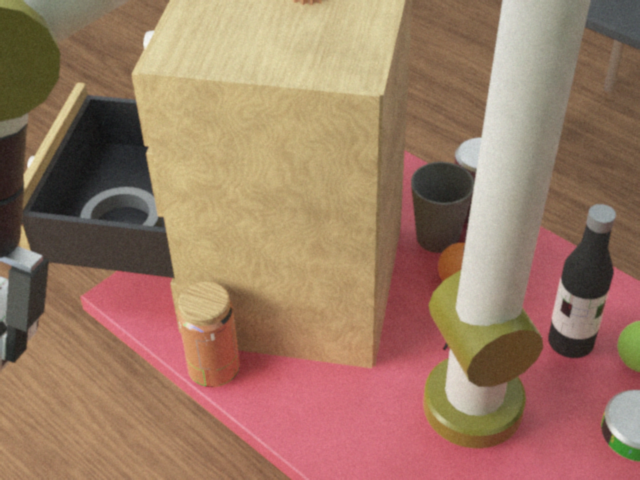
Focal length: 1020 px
Input: Is the bottle at <584, 288> more than 1.8 m from where the picture was taken? (yes/no)
Output: No.
Input: Is the spot at <342, 207> nearer the camera than the cup at <437, 217>, or is it the reverse?
Output: spot at <342, 207>
Input: How far does the camera sit from the spot at <293, 337> (metres)? Number only.
Output: 1.30
Input: 2 m — is the jar at <208, 334> closer than that to the camera? (yes/no)
Output: Yes.
